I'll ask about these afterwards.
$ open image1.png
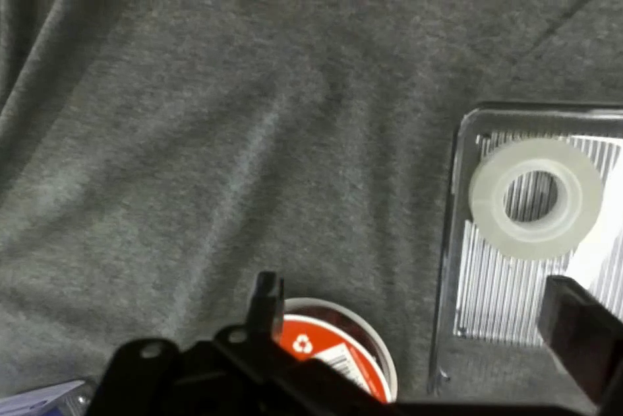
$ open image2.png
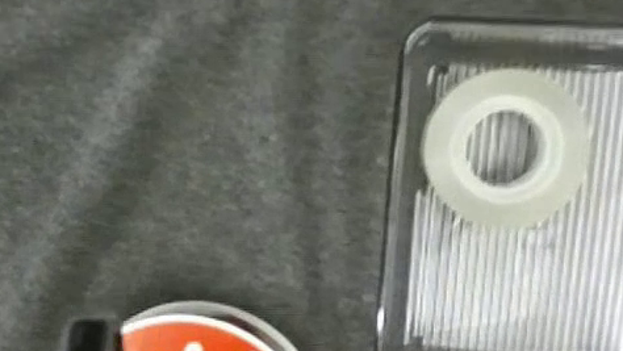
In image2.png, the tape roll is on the right.
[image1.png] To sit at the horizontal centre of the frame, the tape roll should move left.
